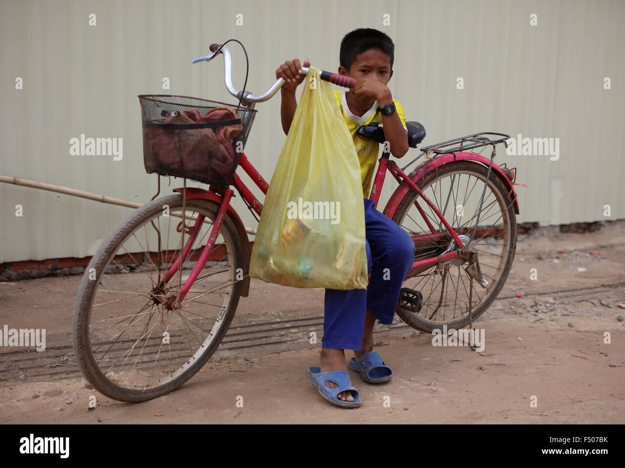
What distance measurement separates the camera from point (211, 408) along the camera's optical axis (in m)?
2.45

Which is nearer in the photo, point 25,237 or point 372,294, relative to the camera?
point 372,294

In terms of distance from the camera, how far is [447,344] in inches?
129

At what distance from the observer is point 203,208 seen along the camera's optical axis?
2493mm

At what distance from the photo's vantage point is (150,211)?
2.31m

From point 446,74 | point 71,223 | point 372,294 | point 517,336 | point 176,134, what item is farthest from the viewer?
point 446,74

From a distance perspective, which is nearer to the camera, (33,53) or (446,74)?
(33,53)

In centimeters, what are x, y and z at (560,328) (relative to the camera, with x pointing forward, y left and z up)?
(357, -146, -56)

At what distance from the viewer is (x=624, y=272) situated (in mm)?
4819

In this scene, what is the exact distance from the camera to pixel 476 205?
16.6 feet

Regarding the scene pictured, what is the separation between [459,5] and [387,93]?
2.87 metres

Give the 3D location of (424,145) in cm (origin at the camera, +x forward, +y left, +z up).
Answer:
(492, -91, 72)

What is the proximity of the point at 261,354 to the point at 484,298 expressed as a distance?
4.38ft

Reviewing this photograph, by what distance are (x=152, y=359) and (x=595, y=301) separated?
2.93 meters

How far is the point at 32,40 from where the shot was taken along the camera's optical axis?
3.77m

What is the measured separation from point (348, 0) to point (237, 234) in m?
2.63

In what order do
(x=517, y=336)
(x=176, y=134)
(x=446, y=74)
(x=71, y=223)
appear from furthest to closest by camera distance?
(x=446, y=74) → (x=71, y=223) → (x=517, y=336) → (x=176, y=134)

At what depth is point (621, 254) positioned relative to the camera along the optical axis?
5.37 m

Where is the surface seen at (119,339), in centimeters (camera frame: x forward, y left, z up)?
(314, 100, -54)

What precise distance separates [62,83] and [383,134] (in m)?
2.30

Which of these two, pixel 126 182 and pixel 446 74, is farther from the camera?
pixel 446 74

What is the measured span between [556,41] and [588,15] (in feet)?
1.45

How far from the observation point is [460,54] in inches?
197
